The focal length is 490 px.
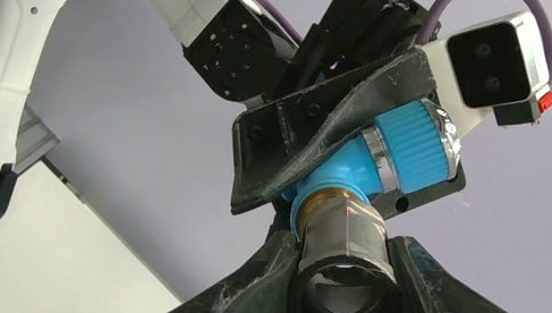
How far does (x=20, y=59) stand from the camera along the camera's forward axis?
1.600 feet

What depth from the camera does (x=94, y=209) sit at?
850 millimetres

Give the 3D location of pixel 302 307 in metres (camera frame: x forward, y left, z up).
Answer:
(0.114, -0.006, -0.036)

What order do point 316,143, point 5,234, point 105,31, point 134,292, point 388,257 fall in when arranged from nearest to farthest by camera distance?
point 388,257, point 316,143, point 5,234, point 105,31, point 134,292

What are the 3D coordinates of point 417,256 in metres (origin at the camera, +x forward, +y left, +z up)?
(0.116, -0.035, -0.025)

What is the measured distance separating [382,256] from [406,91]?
0.447 ft

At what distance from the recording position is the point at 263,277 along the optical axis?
0.105 metres

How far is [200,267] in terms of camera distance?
87.6cm

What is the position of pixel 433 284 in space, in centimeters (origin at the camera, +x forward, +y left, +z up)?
(9.6, -3.3, -2.6)

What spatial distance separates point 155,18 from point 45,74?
189 millimetres

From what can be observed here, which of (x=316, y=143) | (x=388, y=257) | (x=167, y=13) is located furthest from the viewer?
(x=167, y=13)

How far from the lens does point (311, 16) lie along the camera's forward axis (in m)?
0.665

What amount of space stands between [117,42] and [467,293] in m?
0.711

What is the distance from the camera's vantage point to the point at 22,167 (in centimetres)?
72.7

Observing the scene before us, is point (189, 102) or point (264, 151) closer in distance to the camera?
point (264, 151)

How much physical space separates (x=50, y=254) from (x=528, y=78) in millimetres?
655

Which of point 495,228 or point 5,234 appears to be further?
point 495,228

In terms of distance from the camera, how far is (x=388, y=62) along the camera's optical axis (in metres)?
0.235

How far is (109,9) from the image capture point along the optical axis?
712mm

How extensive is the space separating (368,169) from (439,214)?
2.029 feet

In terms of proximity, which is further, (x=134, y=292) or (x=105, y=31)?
(x=134, y=292)

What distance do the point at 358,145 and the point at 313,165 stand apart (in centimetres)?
2.2

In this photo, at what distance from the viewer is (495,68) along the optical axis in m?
0.242
